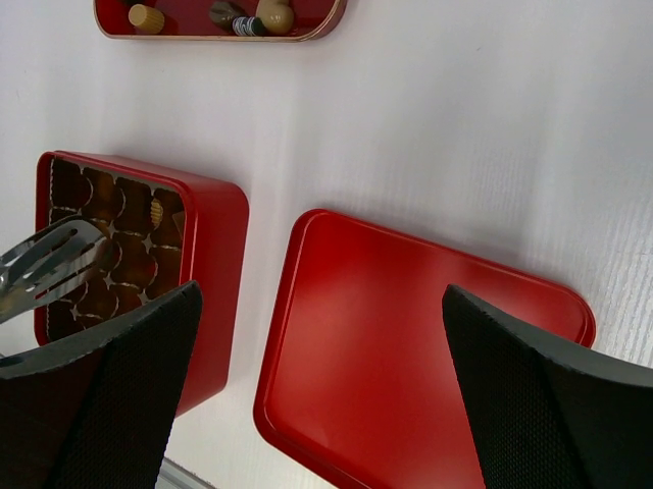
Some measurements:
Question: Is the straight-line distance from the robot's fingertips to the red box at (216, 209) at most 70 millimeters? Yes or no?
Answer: no

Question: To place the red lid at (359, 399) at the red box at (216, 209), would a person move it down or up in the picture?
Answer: up

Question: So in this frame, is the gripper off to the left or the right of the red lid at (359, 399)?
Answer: left

